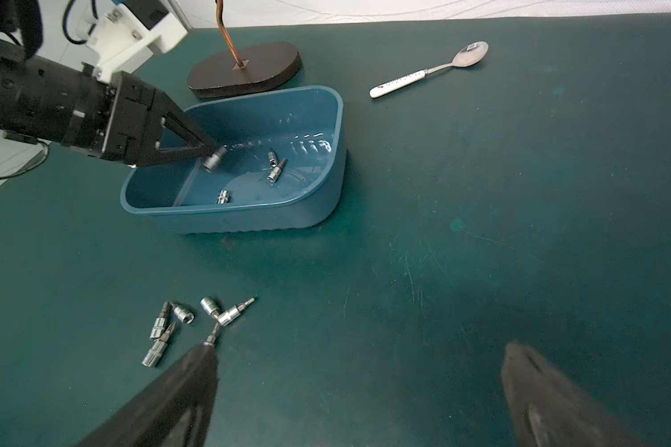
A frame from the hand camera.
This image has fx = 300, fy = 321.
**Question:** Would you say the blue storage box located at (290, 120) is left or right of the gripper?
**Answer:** left

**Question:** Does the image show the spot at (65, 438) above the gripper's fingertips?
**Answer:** no

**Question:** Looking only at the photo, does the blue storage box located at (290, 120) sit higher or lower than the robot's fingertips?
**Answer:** higher

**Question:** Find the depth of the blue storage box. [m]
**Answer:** 0.418 m

